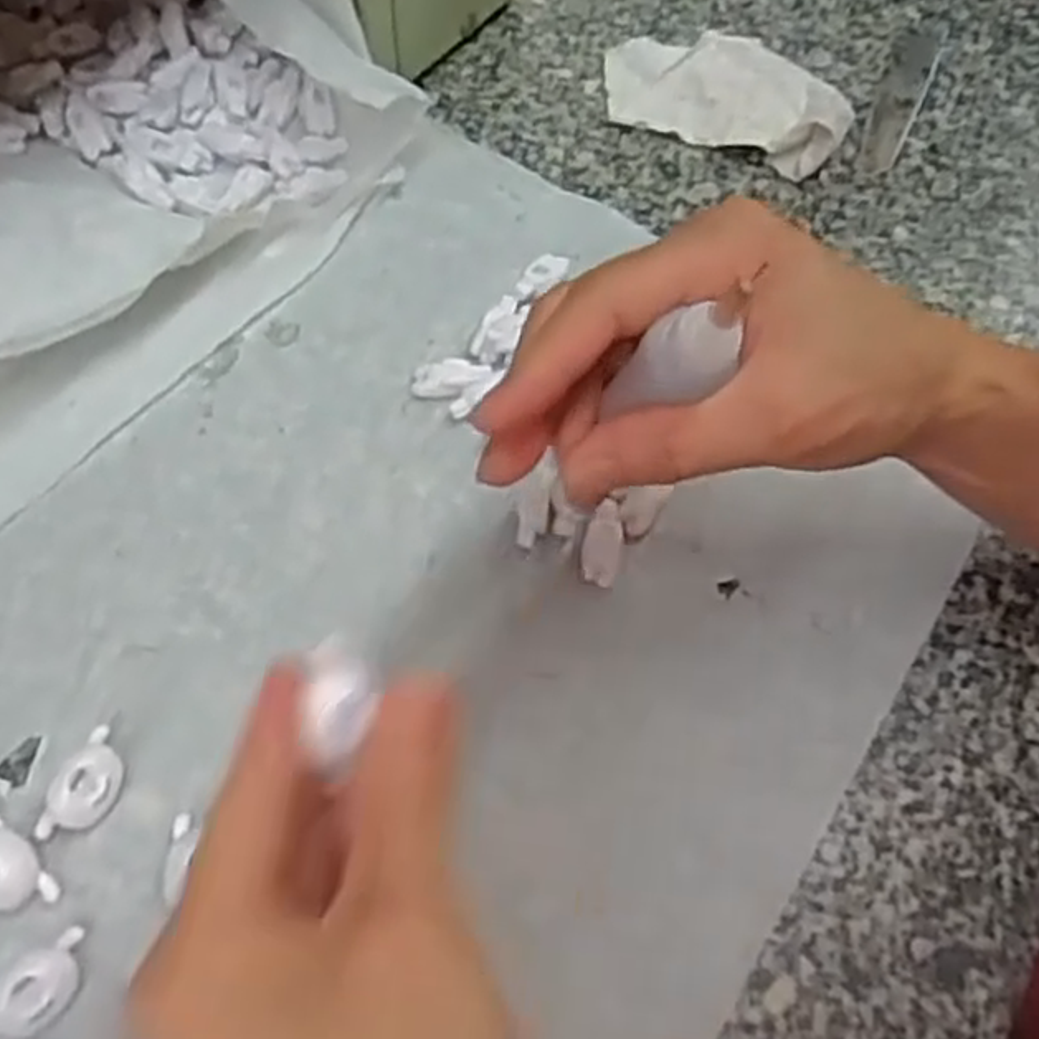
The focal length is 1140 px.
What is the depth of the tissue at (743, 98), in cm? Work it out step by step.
Edge pixels: (604, 55), (846, 134)
Physical span ~ 11.0 cm
Span in the image = sqrt((846 - 604)**2 + (134 - 55)**2) = 255 px
Distance = focal length * physical span / span in the image = 1140 * 11.0 / 255 = 49.2 cm
